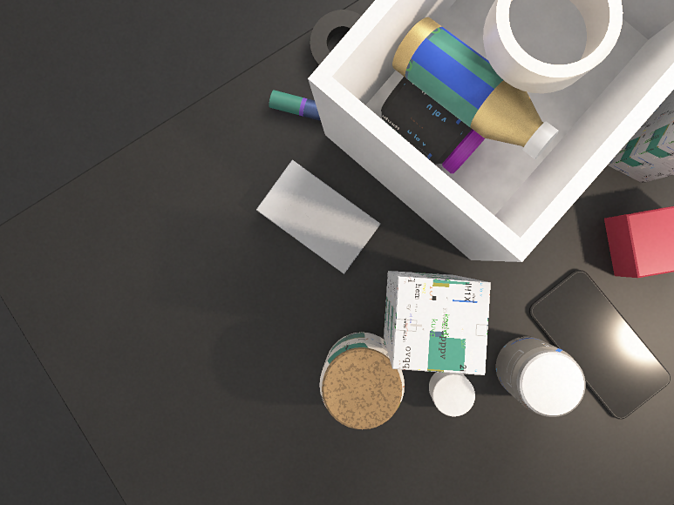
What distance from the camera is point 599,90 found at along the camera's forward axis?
67.8 cm

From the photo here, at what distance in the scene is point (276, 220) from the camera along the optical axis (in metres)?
0.672

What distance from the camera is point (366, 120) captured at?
1.543 feet

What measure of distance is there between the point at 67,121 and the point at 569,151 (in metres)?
1.305

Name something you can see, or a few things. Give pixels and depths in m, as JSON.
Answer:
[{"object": "bottle", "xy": [470, 88], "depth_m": 0.551}, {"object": "jar", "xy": [541, 376], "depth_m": 0.583}]

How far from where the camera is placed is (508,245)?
0.466 metres

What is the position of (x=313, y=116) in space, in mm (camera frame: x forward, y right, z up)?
(678, -24, 140)

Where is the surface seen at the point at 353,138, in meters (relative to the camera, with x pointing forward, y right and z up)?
(0.557, 0.014, 0.097)

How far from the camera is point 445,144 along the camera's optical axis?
2.026ft

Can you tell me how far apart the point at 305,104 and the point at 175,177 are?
0.158 meters

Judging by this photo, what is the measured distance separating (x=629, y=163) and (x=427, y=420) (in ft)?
1.068

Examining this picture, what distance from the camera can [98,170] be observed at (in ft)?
2.300

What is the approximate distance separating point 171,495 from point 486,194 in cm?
45.6

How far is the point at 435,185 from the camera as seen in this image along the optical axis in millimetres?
468

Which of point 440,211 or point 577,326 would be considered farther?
point 577,326

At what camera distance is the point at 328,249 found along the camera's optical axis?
2.196ft

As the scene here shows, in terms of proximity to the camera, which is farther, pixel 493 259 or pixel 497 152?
pixel 497 152
